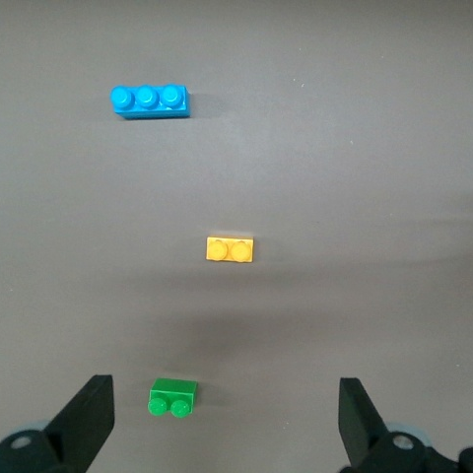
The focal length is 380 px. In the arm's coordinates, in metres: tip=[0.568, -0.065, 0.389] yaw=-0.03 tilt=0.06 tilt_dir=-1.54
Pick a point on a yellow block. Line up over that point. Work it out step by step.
Yellow block: pixel (231, 249)
Where the gripper would land: (243, 247)
Gap right in the image ≈ -0.018 m
Gap up in the image ≈ -0.003 m
Image right, in the arm's axes = (cos(yaw), sin(yaw)) = (cos(-0.03), sin(-0.03)) = (1.000, -0.030)
Image up, in the arm's axes = (-sin(yaw), cos(yaw)) = (0.030, 1.000)
Move = gap right × image right + gap up × image up = -0.018 × (1.000, -0.030) + (-0.003) × (0.030, 1.000) = (-0.018, -0.002) m
New position = tip + move = (0.568, -0.065) + (-0.018, -0.002) = (0.550, -0.067) m
Length of the move = √((-0.018)² + (-0.002)²) = 0.018 m
Lined up to begin with (within 0.02 m)? 0.018 < 0.02, so yes
